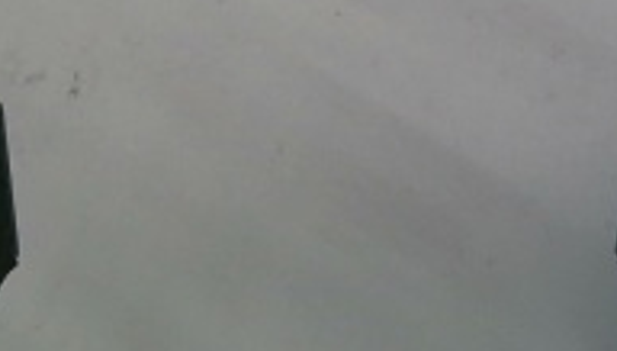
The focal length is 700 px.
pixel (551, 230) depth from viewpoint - 20.2 centimeters.
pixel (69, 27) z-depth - 20.3 centimeters.
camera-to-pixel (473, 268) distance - 20.4 centimeters.
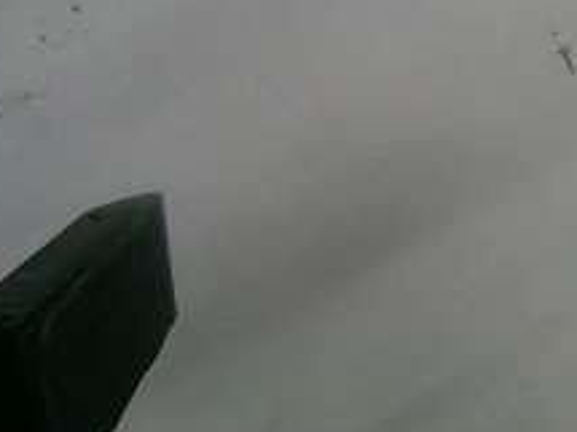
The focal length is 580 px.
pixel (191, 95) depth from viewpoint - 14.8 centimeters.
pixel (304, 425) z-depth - 16.0 centimeters.
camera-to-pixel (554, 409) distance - 15.8 centimeters.
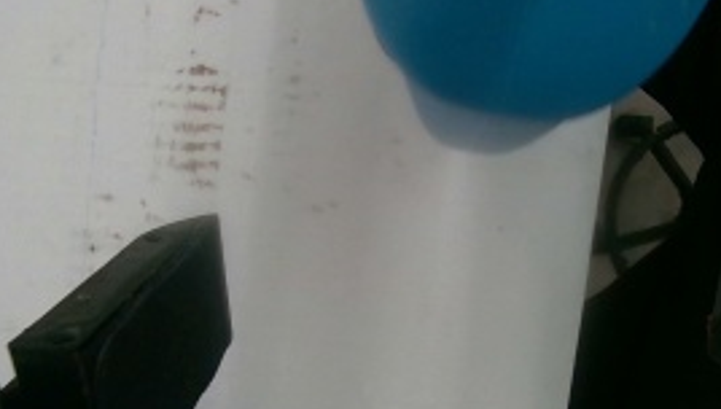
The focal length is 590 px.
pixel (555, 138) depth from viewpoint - 33.6 centimeters.
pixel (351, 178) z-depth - 34.7 centimeters.
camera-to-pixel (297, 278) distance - 35.2 centimeters.
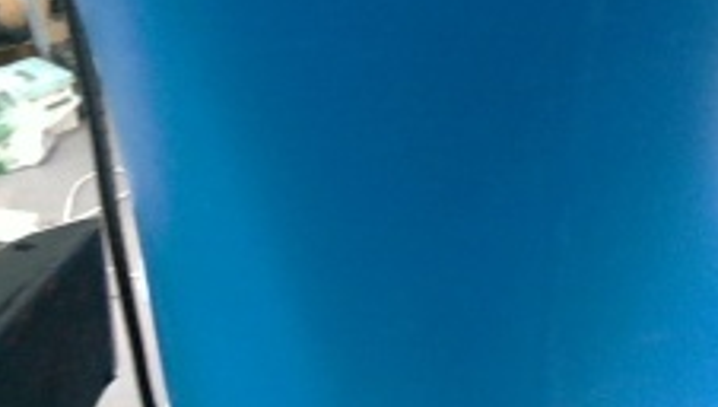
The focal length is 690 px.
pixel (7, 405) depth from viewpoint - 8.3 centimeters.
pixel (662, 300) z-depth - 5.1 centimeters.
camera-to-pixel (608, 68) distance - 4.1 centimeters.
